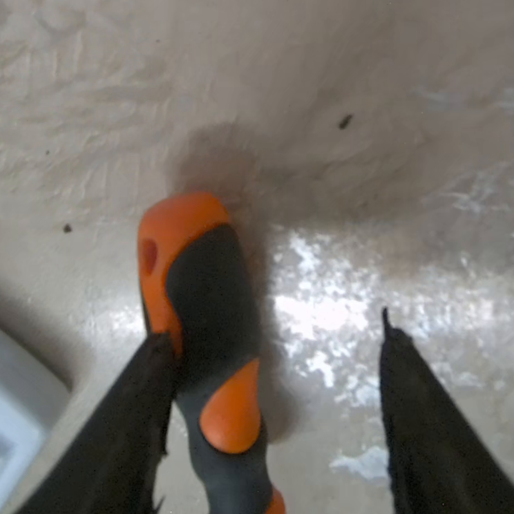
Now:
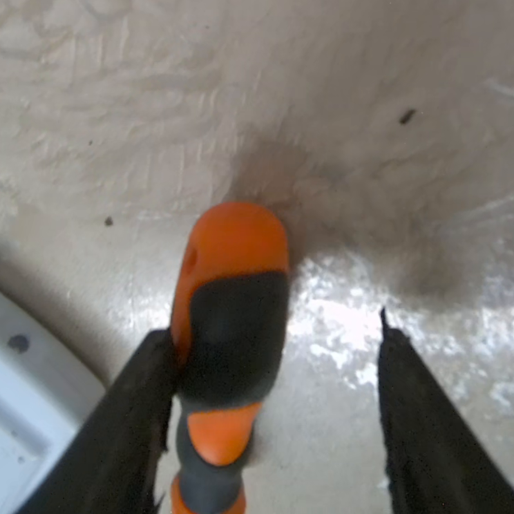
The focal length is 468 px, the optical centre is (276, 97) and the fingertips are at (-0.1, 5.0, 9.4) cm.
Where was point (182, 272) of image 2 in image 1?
[137, 275]
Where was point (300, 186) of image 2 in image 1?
[249, 188]
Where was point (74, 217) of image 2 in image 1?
[33, 226]
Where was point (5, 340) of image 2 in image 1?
out of view
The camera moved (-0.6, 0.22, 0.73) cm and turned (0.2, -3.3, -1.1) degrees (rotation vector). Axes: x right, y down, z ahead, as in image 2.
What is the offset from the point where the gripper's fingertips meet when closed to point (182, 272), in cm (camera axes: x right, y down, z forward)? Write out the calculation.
Match in image 1: (137, 275)
Lens distortion: small
Corrected for the turn = (137, 275) rotated by (-0.2, 3.3, 1.1) degrees = (162, 272)
Parallax in x = 162 − 182 = -20 px
Pixels from centre = 162 − 276 = -114 px
Depth = (focal length × move right − pixels from centre × move ahead) / parallax = (468 × (-0.6) − (-114) × 0.73) / (-20) = (-280.8 − (-83.22)) / (-20) = -197.58 / (-20) = 9.9 cm
Right of the camera ≈ -2.0 cm
Down from the camera ≈ 3.5 cm
From the fingertips = (right, down, depth) − fingertips = (-2.0, 3.5, 9.9) − (-0.1, 5.0, 9.4) = (-1.9, -1.5, 0.5) cm
Would closing now pinch that exact spot? maybe
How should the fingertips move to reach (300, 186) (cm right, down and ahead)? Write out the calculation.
Match in image 1: (249, 188)
Lens distortion: small
Corrected for the turn = (249, 188) rotated by (-0.2, 3.3, 1.1) degrees = (274, 189)
Parallax in x = 274 − 300 = -26 px
Pixels from centre = 274 − 276 = -2 px
Depth = (focal length × move right − pixels from centre × move ahead) / parallax = (468 × (-0.6) − (-2) × 0.73) / (-26) = (-280.8 − (-1.46)) / (-26) = -279.34 / (-26) = 10.7 cm
Right of the camera ≈ 0.5 cm
Down from the camera ≈ 1.9 cm
From the fingertips = (right, down, depth) − fingertips = (0.5, 1.9, 10.7) − (-0.1, 5.0, 9.4) = (0.6, -3.1, 1.3) cm
Would closing now pinch that exact spot? no
